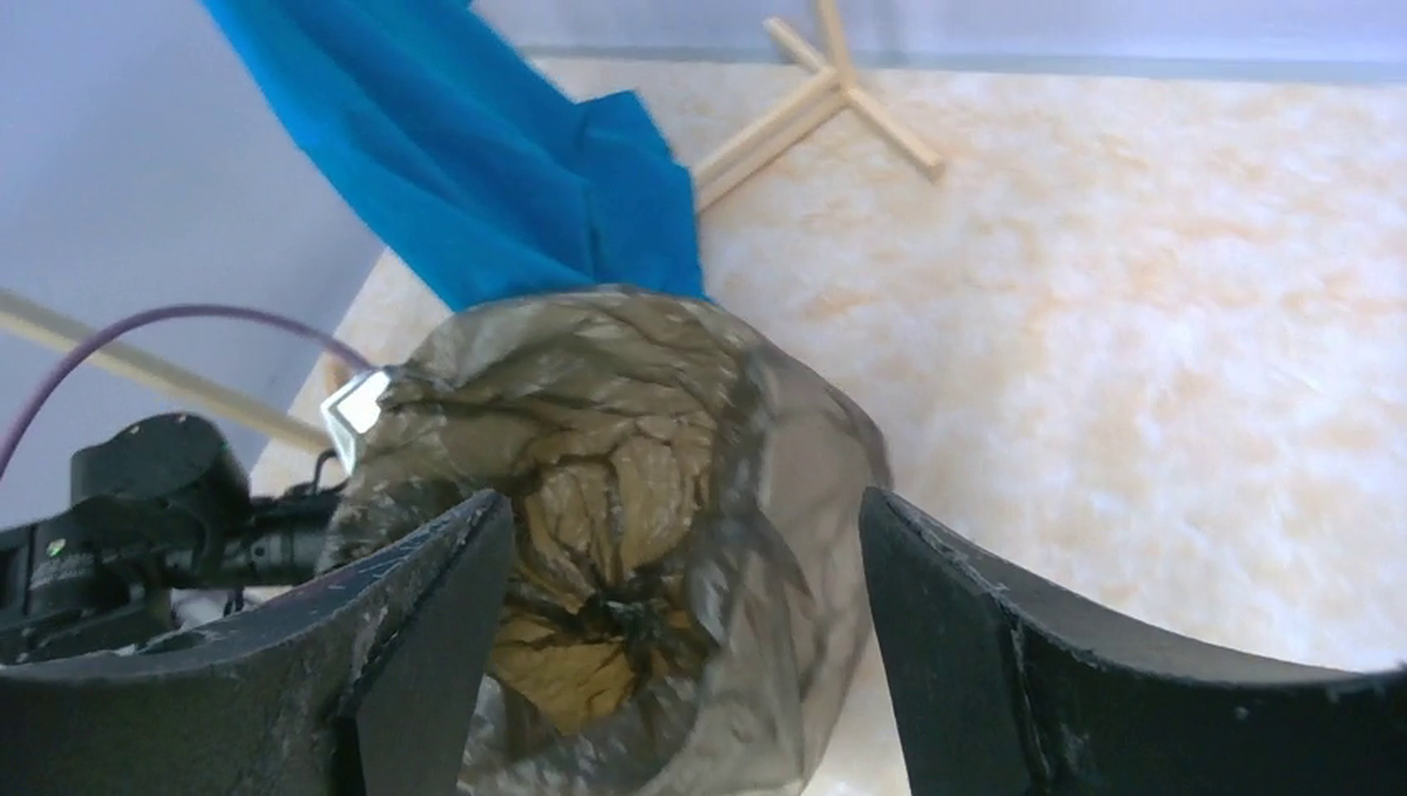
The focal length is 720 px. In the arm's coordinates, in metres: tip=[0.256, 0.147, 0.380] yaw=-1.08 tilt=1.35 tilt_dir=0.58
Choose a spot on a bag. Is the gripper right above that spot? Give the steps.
Bag: at (631, 480)
Going straight down, the gripper lands at: (836, 624)
Gap right in the image ~ -0.065 m
Gap up in the image ~ 0.050 m
Image right, in the arm's axes = (cos(yaw), sin(yaw)) = (cos(-1.08), sin(-1.08)) = (0.471, -0.882)
Image up, in the arm's axes = (-sin(yaw), cos(yaw)) = (0.882, 0.471)
Move = gap right * image right + gap up * image up = -0.065 * (0.471, -0.882) + 0.050 * (0.882, 0.471) = (0.013, 0.081) m
Goal = tip + move = (0.256, 0.147) + (0.013, 0.081) = (0.269, 0.228) m
Distance to move = sqrt(0.013**2 + 0.081**2) = 0.082 m
Lined up (within 0.02 m)? 0.082 >= 0.02, so no
